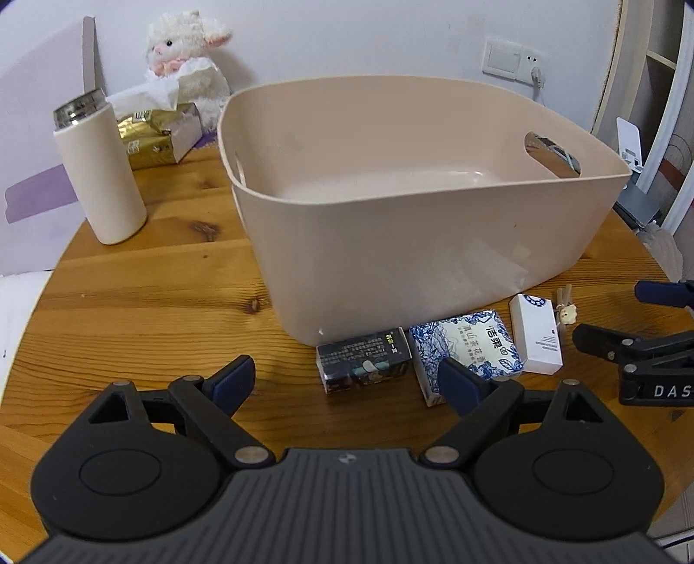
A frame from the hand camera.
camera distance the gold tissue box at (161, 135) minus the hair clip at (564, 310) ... 6 inches
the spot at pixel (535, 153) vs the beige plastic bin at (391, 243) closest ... The beige plastic bin at (391, 243)
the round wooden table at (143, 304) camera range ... 9 inches
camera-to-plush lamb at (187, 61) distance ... 14 inches
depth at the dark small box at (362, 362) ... 7 inches
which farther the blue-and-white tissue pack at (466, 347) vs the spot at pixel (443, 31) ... The spot at pixel (443, 31)
